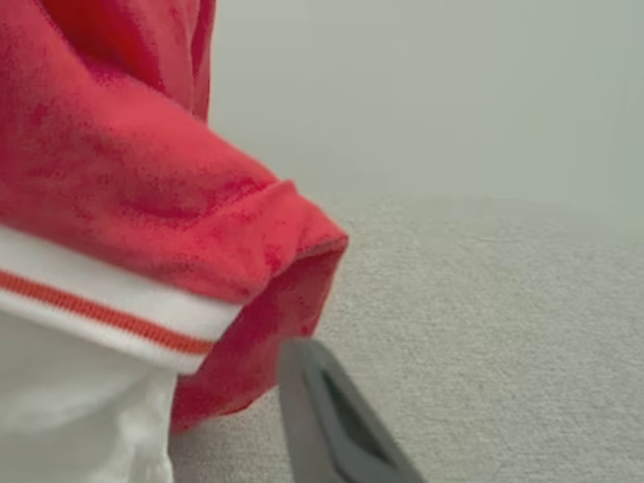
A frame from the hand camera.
> i need the depth for the spot at x=300, y=31
Measure in m. Roughly is fine. Leave out the unit.
0.75
> distance from camera to the spot at x=584, y=6 (m)? Roughly is fine. Leave out the unit.
0.81
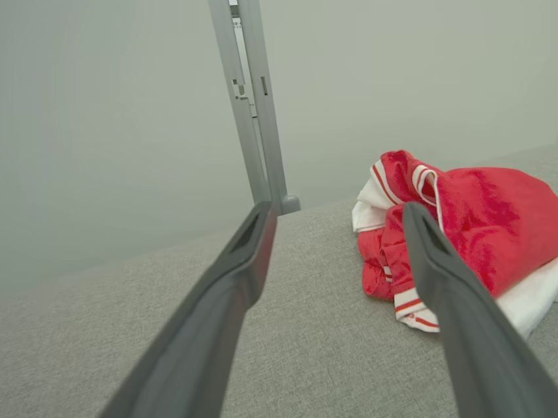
> i need the depth for the spot at x=330, y=200
Measure in m. Roughly is fine. Leave out the unit.
0.77
> distance from camera to the spot at x=401, y=102 (m)? Roughly is fine. Leave out the unit.
0.70
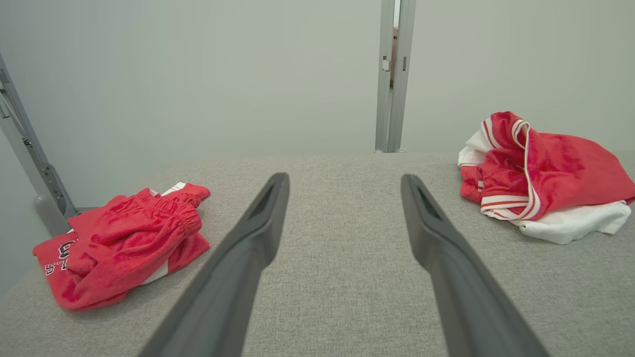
> i need the depth for the spot at x=252, y=229
Measure in m. Roughly is fine. Leave out the unit.
0.08
> distance from camera to the spot at x=541, y=156 (m)? Roughly is fine. Leave out the unit.
0.31
